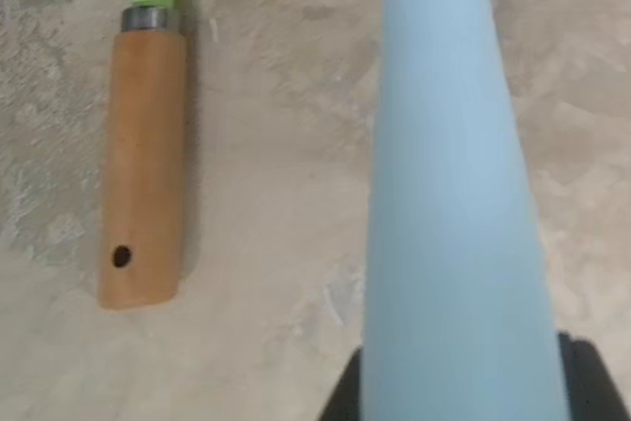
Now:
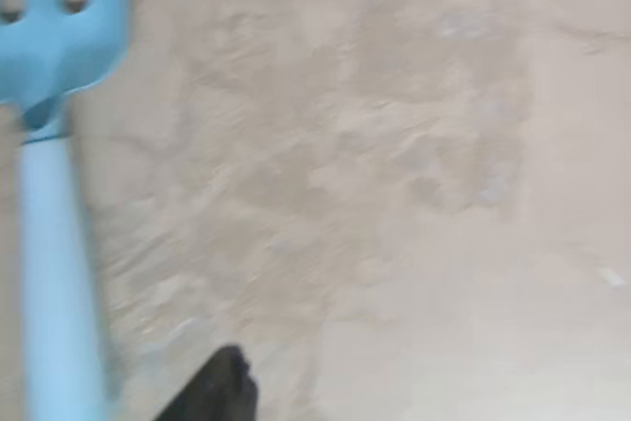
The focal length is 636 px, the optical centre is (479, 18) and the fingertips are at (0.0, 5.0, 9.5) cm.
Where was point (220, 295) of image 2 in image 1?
[550, 223]
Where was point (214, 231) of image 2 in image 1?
[541, 140]
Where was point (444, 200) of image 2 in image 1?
out of view
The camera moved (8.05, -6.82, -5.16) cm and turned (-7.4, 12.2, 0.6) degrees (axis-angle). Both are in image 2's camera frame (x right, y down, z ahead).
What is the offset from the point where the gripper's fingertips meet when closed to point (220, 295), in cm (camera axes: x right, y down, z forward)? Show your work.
Match in image 1: (550, 223)
Lens distortion: small
Corrected for the turn = (550, 223) rotated by (7.4, -12.2, -0.6) degrees = (415, 135)
Disparity in x = 415 − 220 = 195 px
Pixels from centre = 415 − 479 = -64 px
Depth = (focal length × move right − pixels from centre × move ahead) ÷ disparity = (636 × 8.05 − (-64) × (-5.16)) ÷ 195 = (5119.8 − 330.24) ÷ 195 = 4789.56 ÷ 195 = 24.6 cm
Right of the camera ≈ -10.0 cm
Down from the camera ≈ 10.1 cm
Offset = (right, down, depth) − fingertips = (-10.0, 10.1, 24.6) − (0.0, 5.0, 9.5) = (-10.0, 5.1, 15.1) cm
Between the fingers? no
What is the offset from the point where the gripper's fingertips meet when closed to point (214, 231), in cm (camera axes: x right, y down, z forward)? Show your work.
Match in image 1: (541, 140)
Lens distortion: small
Corrected for the turn = (541, 140) rotated by (7.4, -12.2, -0.6) degrees = (406, 56)
Disparity in x = 406 − 214 = 192 px
Pixels from centre = 406 − 479 = -73 px
Depth = (focal length × move right − pixels from centre × move ahead) ÷ disparity = (636 × 8.05 − (-73) × (-5.16)) ÷ 192 = (5119.8 − 376.68) ÷ 192 = 4743.12 ÷ 192 = 24.7 cm
Right of the camera ≈ -10.3 cm
Down from the camera ≈ 7.8 cm
Offset = (right, down, depth) − fingertips = (-10.3, 7.8, 24.7) − (0.0, 5.0, 9.5) = (-10.3, 2.8, 15.2) cm
Between the fingers? no
